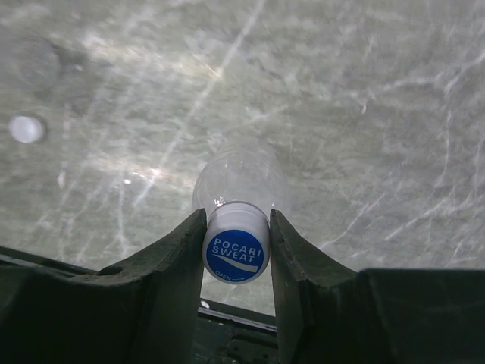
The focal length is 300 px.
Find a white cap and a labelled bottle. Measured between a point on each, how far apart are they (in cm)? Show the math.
White cap: at (236, 240), depth ≈ 12.4 cm
Labelled bottle: at (241, 183), depth ≈ 34.0 cm
Difference in the image plane ≈ 2.1 cm
Depth difference = 34.0 - 12.4 = 21.6 cm
Straight-line distance = sqrt(difference in the image plane^2 + depth difference^2) = sqrt(2.1^2 + 21.6^2) = 21.7 cm
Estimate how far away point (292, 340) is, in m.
0.067
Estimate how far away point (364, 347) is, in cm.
3.5
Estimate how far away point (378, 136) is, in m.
0.332
